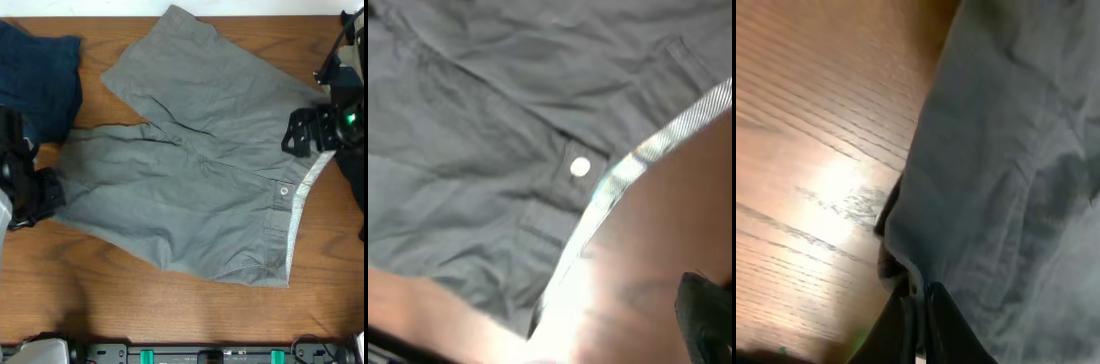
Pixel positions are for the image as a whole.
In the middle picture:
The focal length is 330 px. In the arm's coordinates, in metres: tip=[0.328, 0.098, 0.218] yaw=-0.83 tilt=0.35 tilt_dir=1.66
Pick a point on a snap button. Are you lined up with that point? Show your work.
Snap button: at (580, 166)
Going straight down, the gripper lands at: (581, 167)
Gap right in the picture ≈ 0.000 m
Gap up in the picture ≈ 0.001 m
Picture right, in the arm's axes = (cos(yaw), sin(yaw)) = (cos(-0.83), sin(-0.83)) = (0.675, -0.738)
Picture up, in the arm's axes = (-sin(yaw), cos(yaw)) = (0.738, 0.675)
Move = gap right × picture right + gap up × picture up = 0.000 × (0.675, -0.738) + 0.001 × (0.738, 0.675) = (0.001, 0.001) m
Target = tip + move = (0.328, 0.098) + (0.001, 0.001) = (0.329, 0.099) m
Length of the move = √(0.001² + 0.001²) = 0.001 m
Lined up (within 0.02 m)? 0.001 < 0.02, so yes
